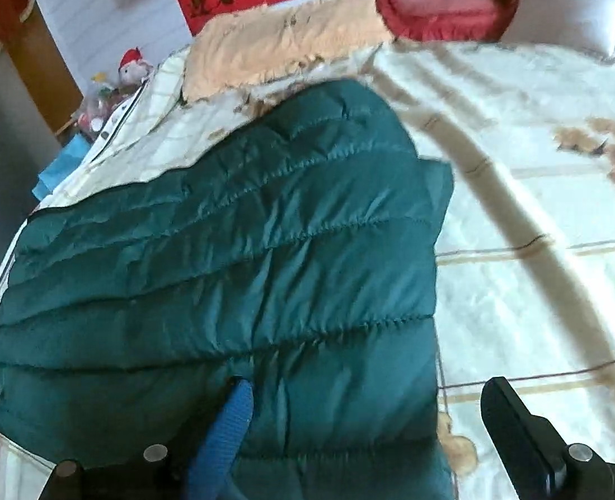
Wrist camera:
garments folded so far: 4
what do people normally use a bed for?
it's used for sleeping or resting on.
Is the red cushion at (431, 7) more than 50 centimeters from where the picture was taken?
Yes
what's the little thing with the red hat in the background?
a small stuffed toy
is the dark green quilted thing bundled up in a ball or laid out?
it's laid out fairly flat.
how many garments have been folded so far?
4 garments
